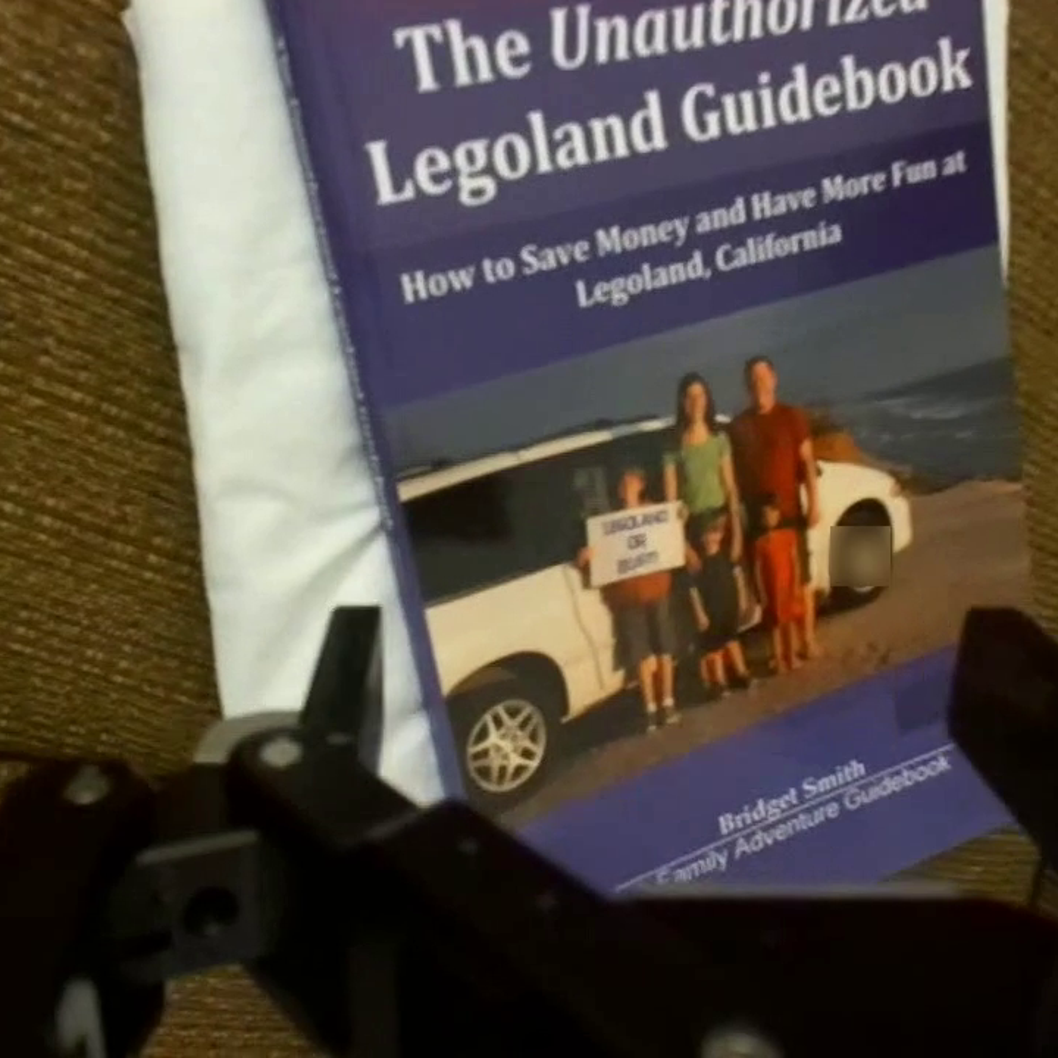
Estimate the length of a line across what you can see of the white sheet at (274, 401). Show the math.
Actual span ≈ 2.9 cm
Edges: (188, 421), (348, 385)
Span in the image = √((348 - 188)² + (421 - 385)²) = 164 px
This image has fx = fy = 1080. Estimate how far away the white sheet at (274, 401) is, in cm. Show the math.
Distance from the camera = focal length × actual span / span in the image = 1080 × 2.9 / 164 = 19.1 cm
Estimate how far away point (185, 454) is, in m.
0.213
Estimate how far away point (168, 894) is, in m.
0.111
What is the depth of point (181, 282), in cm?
18.5
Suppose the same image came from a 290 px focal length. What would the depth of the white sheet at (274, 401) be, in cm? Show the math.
Distance from the camera = focal length × actual span / span in the image = 290 × 2.9 / 164 = 5.1 cm
